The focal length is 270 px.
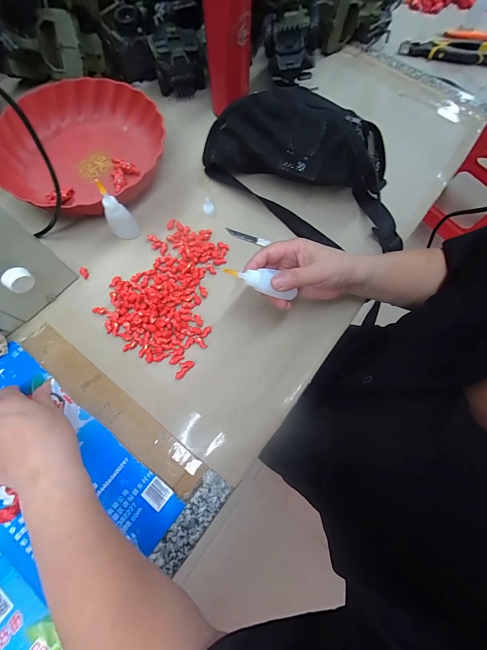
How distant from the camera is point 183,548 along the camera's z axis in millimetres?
286

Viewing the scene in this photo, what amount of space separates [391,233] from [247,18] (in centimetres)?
34.7

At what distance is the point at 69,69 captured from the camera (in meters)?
0.43

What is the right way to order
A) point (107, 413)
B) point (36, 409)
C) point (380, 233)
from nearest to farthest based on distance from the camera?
1. point (36, 409)
2. point (107, 413)
3. point (380, 233)

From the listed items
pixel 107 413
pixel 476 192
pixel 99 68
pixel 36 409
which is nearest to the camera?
pixel 36 409

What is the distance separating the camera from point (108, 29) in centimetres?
42.8

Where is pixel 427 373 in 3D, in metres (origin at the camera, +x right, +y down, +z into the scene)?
(0.323, 0.085, 0.472)

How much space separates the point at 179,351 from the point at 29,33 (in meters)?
0.57

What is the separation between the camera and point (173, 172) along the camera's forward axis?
0.43 meters

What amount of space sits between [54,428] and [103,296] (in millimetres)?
175

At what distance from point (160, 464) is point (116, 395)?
9.7 centimetres

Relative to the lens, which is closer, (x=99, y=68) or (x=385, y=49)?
(x=99, y=68)

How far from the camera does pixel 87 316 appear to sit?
0.35m

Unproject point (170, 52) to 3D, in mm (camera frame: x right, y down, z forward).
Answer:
(-116, -433, 427)

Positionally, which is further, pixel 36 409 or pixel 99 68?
pixel 99 68

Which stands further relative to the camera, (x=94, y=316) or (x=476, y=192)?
(x=476, y=192)

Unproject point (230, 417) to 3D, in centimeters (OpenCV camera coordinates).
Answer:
(-1.5, 11.0, 31.9)

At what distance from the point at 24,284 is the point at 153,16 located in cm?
45.2

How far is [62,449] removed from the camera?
0.802ft

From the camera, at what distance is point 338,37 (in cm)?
51.8

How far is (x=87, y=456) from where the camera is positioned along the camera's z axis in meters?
0.30

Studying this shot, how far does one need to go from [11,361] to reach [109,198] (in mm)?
235

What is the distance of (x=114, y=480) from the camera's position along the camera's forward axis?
0.959 feet
